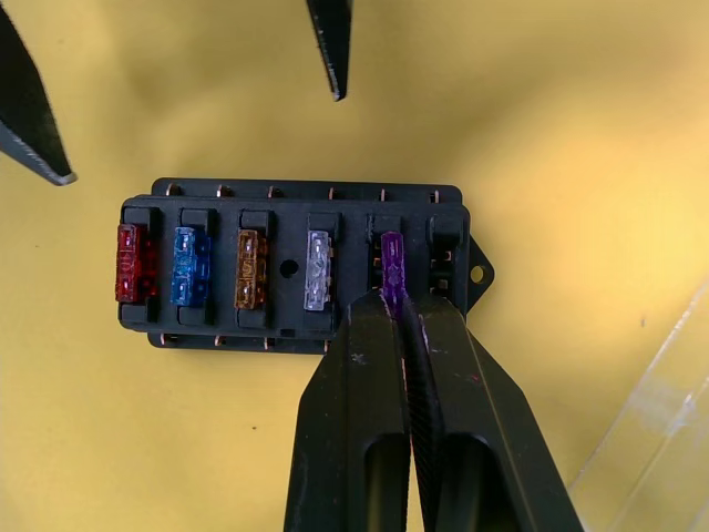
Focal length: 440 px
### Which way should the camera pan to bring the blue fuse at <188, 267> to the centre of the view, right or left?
left

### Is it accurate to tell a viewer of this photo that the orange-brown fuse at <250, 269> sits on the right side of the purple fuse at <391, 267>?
no

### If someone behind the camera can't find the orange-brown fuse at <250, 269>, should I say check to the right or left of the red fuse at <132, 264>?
right

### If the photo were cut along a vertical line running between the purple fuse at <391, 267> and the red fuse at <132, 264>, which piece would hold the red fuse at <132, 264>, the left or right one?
left

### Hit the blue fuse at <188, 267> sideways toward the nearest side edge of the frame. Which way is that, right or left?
left

